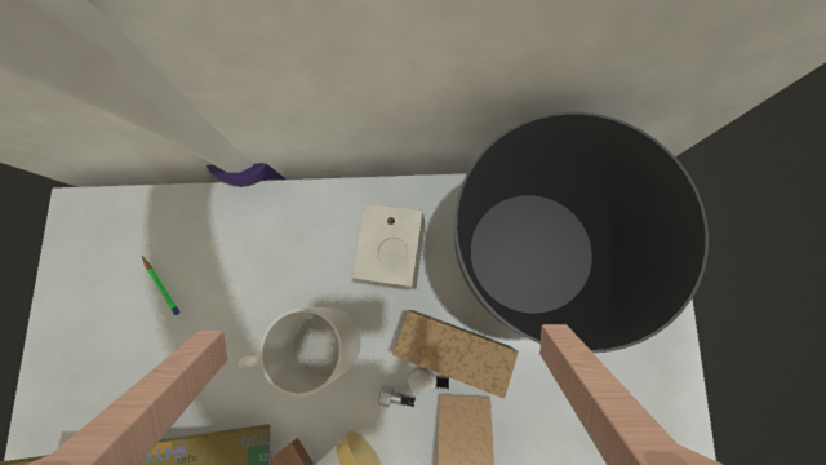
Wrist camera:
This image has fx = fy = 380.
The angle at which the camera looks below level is 78°.
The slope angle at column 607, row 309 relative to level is 80°.
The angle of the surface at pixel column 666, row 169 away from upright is 1°.
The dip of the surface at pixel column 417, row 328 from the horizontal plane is 0°.
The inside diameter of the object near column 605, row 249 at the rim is 0.18 m.
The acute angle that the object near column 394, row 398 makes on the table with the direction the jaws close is 12°.
